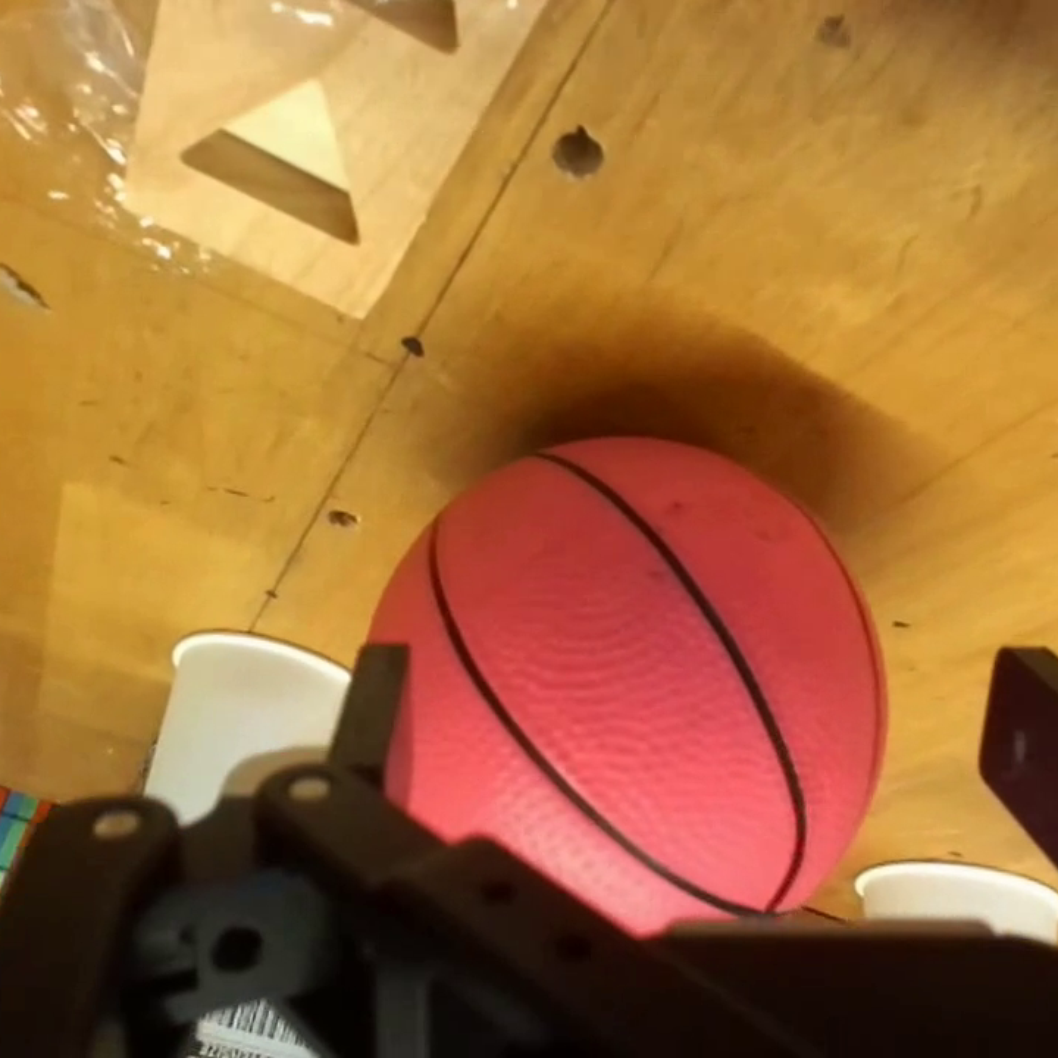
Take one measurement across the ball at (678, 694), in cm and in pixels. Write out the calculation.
True span ≈ 10.4 cm
Edges: (407, 559), (871, 790)
Span in pixels = sqrt((871 - 407)^2 + (790 - 559)^2) = 518 px
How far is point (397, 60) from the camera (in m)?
0.17
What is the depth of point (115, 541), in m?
0.38
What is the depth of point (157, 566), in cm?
38.6
